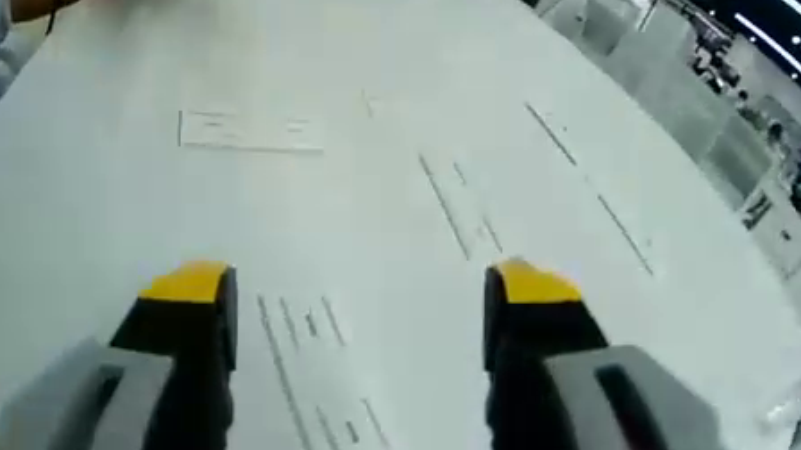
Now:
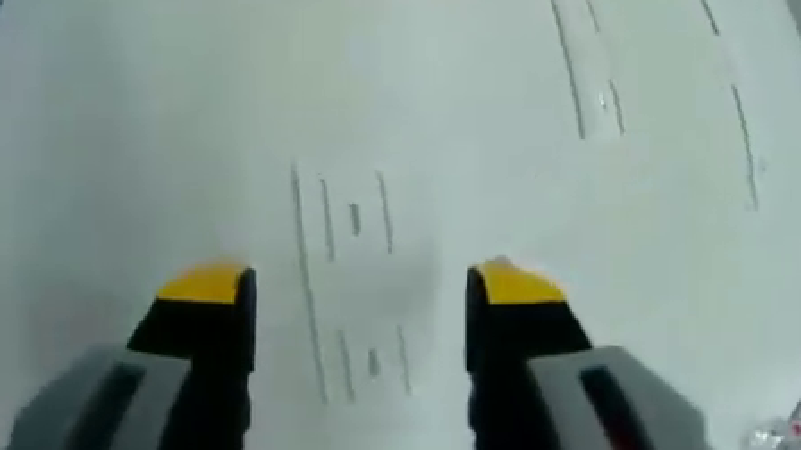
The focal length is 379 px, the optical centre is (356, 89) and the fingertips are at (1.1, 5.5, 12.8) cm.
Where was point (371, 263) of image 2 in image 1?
[330, 354]
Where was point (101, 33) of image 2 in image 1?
[77, 185]
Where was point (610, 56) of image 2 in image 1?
[480, 200]
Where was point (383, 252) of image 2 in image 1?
[338, 346]
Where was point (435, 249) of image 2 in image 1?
[376, 342]
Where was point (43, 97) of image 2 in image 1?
[21, 225]
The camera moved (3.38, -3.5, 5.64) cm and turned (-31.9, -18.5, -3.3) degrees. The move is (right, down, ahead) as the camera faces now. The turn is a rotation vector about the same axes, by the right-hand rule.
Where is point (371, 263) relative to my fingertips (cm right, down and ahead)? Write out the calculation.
Same point in image 1: (330, 354)
Lens distortion: too large to triangulate
Estimated depth ≈ 13.4 cm
Right of the camera ≈ 0.6 cm
Down from the camera ≈ 6.6 cm
From the fingertips = (right, down, depth) - fingertips = (0.6, 6.6, 13.4) - (1.1, 5.5, 12.8) = (-0.5, 1.1, 0.6) cm
If I closed now, would that point be between the fingertips? maybe
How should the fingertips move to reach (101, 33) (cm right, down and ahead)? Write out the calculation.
Same point in image 1: (77, 185)
Lens distortion: noticeable, but triangulation still works here
Corrected for the turn = (77, 185) rotated by (31.9, 18.5, 3.3) degrees = (232, -43)
Parallax in x = 232 - 101 = 131 px
Pixels from centre = 232 - 356 = -124 px
Depth = (focal length × move right - pixels from centre × move ahead) / parallax = (379 × 3.38 - (-124) × 5.64) / 131 = (1281.02 - (-699.36)) / 131 = 1980.38 / 131 = 15.1 cm
Right of the camera ≈ -12.3 cm
Down from the camera ≈ -2.7 cm
From the fingertips = (right, down, depth) - fingertips = (-12.3, -2.7, 15.1) - (1.1, 5.5, 12.8) = (-13.4, -8.2, 2.3) cm
If I closed now, would that point be between the fingertips? no
